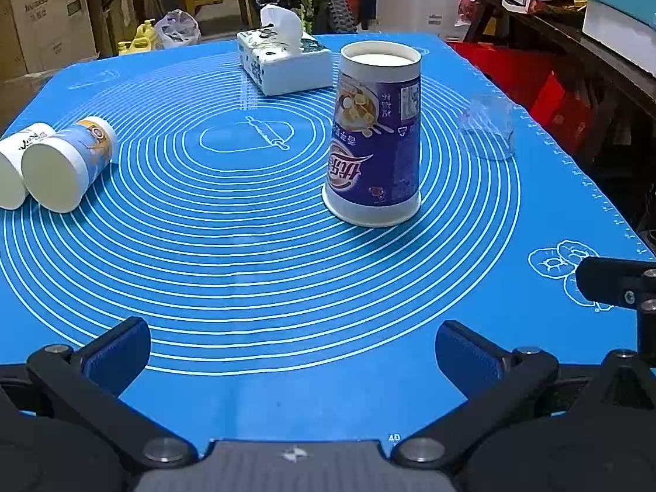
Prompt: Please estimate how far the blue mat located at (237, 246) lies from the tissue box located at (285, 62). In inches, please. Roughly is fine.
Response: 10 inches

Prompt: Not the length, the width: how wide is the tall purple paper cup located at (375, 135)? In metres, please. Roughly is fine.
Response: 0.06 metres

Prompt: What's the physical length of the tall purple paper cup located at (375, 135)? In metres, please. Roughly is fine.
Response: 0.14 metres

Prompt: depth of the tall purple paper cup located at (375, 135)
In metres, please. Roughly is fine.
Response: 0.28 metres

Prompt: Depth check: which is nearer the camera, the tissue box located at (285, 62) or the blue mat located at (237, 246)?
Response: the blue mat

